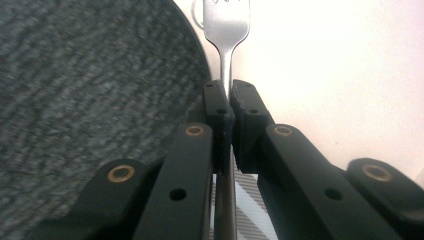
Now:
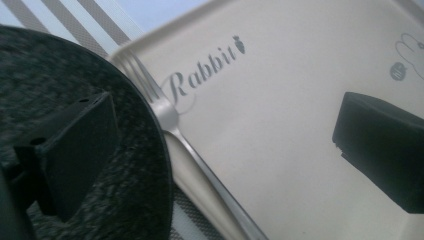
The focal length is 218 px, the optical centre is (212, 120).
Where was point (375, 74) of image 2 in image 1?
out of view
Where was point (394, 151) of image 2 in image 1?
on the gripper
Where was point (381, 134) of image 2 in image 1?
on the gripper
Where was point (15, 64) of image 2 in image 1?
out of view
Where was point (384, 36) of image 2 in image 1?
out of view
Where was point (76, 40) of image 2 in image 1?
out of view
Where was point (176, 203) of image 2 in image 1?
hidden
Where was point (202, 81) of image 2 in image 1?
out of view
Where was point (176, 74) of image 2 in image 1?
out of view
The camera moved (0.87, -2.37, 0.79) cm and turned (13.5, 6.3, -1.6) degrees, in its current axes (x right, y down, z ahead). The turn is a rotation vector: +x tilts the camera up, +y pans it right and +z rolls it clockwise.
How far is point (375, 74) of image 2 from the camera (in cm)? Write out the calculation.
Same point in image 1: out of view, so can't triangulate
Depth by eye ≈ 23.4 cm
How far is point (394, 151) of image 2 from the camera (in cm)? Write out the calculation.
Same point in image 1: it moves with the camera, so can't triangulate
Depth by eye ≈ 6.5 cm
